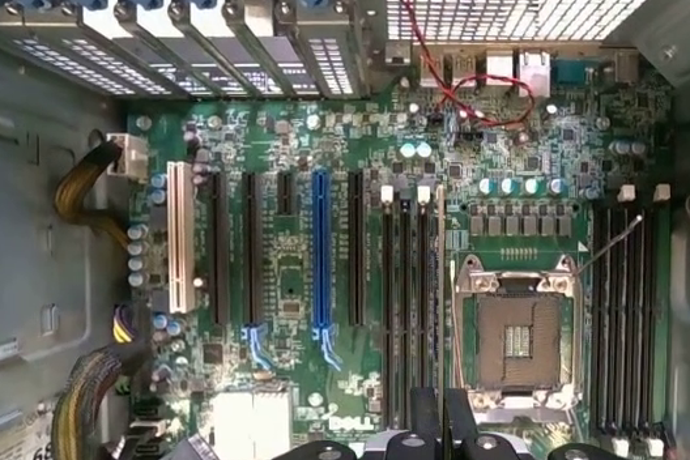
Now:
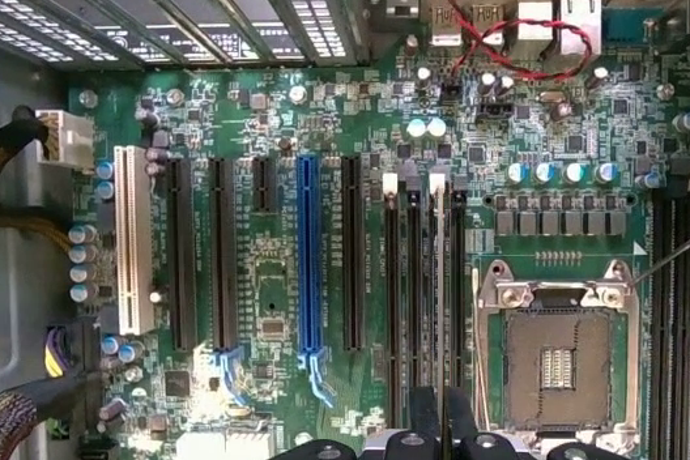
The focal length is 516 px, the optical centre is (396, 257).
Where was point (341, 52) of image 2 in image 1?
[349, 90]
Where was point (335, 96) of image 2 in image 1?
[343, 123]
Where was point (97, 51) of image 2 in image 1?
[152, 85]
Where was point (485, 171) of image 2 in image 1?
[461, 184]
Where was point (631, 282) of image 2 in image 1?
[576, 273]
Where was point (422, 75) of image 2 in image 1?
[413, 109]
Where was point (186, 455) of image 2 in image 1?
[220, 411]
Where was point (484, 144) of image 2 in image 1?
[461, 163]
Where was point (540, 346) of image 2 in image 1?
[504, 324]
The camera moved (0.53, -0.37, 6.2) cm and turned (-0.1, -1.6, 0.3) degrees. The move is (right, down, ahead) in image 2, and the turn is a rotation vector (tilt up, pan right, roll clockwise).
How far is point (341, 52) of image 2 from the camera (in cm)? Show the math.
In image 1: (349, 90)
Lens distortion: small
With the camera's turn undone = (349, 90) rotated by (0.1, 1.6, -0.3) degrees = (363, 90)
Shift in y = 90 − 52 = 38 px
Pixels from centre = 90 − 257 = -167 px
Depth = (focal length × move down − pixels from centre × move ahead) ÷ shift = (516 × (-0.37) − (-167) × 6.2) ÷ 38 = (-190.92 − (-1035.4)) ÷ 38 = 844.48 ÷ 38 = 22.2 cm
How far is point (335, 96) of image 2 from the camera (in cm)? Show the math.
In image 1: (343, 123)
Lens distortion: small
With the camera's turn undone = (343, 123) rotated by (0.1, 1.6, -0.3) degrees = (357, 123)
Shift in y = 123 − 96 = 27 px
Pixels from centre = 123 − 257 = -134 px
Depth = (focal length × move down − pixels from centre × move ahead) ÷ shift = (516 × (-0.37) − (-134) × 6.2) ÷ 27 = (-190.92 − (-830.8)) ÷ 27 = 639.88 ÷ 27 = 23.7 cm
